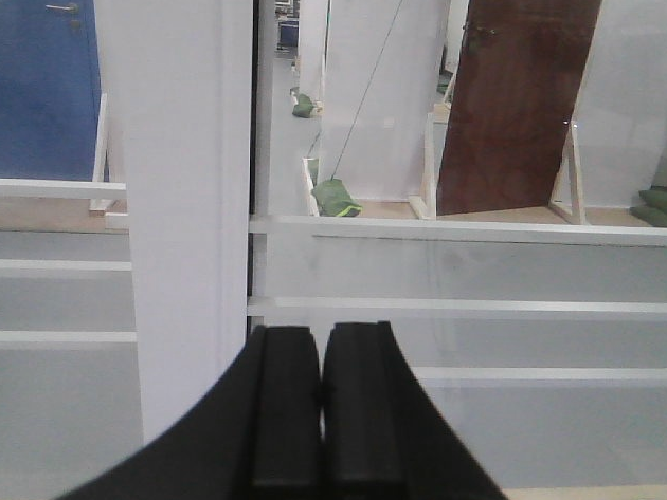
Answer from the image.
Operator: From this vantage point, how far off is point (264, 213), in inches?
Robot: Approx. 14.2in.
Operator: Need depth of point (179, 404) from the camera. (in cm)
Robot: Approx. 39.3cm.
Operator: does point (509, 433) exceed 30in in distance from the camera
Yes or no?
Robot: No.
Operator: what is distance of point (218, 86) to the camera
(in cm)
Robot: Approx. 30.6cm.
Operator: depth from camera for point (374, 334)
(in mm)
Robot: Approx. 109mm.
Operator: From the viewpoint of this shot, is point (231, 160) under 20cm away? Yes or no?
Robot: No.
